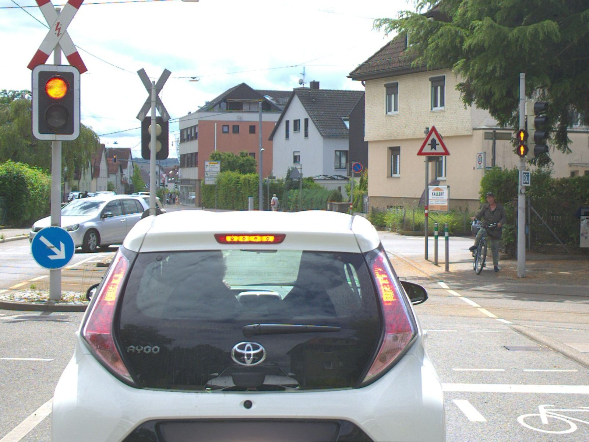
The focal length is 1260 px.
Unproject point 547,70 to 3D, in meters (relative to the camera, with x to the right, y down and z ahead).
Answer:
(5.38, -3.17, 26.83)

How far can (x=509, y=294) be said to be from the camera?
2250 cm

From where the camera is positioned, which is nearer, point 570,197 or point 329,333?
point 329,333

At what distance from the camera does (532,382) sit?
11137 mm

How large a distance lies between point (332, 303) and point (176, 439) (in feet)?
2.82

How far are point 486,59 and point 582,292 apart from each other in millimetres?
7119

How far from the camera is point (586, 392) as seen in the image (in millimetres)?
10568

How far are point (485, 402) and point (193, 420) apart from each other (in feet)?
17.3

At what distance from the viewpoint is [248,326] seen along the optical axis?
513 centimetres

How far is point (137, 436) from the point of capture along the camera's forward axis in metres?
4.96

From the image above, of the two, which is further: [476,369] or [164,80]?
[164,80]

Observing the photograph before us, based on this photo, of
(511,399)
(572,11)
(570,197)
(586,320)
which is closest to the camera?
(511,399)

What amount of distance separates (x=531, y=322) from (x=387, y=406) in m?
13.2

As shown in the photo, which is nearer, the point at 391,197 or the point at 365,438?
the point at 365,438

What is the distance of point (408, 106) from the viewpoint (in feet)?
184

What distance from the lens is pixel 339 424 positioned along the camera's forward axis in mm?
4923

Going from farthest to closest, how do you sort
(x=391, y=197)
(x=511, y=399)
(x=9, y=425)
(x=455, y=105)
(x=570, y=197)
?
(x=391, y=197) > (x=455, y=105) > (x=570, y=197) > (x=511, y=399) > (x=9, y=425)

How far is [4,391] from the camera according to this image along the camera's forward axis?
9982 mm

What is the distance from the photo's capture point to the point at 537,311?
19450mm

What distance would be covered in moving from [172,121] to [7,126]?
4323cm

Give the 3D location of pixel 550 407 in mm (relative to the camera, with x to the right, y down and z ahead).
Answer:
(1958, 1414, 9630)

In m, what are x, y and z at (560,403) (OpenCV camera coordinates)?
(2.09, 1.42, 9.90)

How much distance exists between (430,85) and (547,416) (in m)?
45.3
